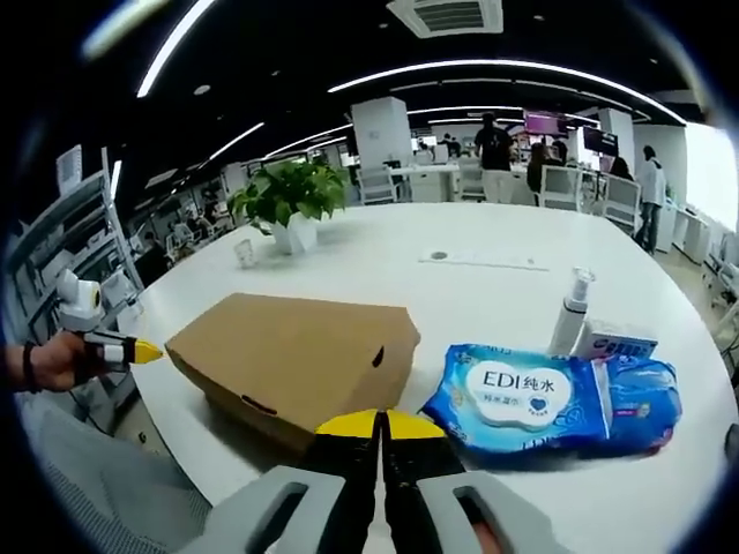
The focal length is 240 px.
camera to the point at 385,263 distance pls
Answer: I'd say 0.554 m.
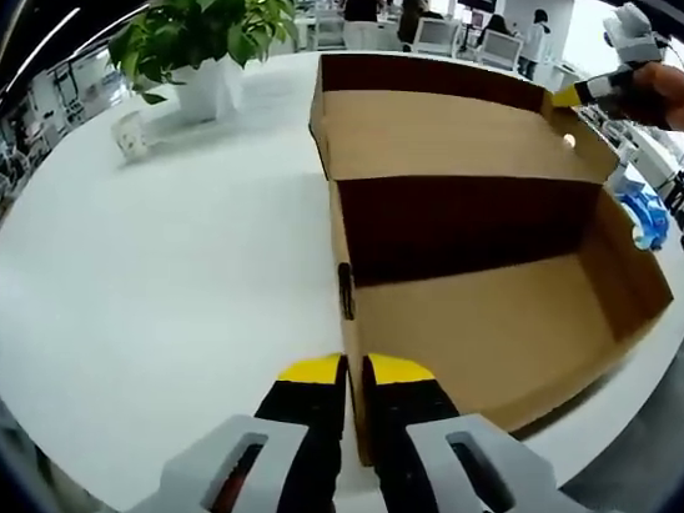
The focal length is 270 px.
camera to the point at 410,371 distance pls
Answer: I'd say 0.092 m.
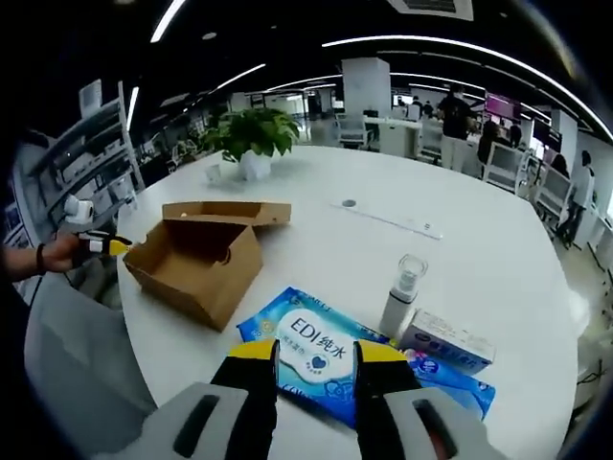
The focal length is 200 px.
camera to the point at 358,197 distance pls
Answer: I'd say 0.552 m.
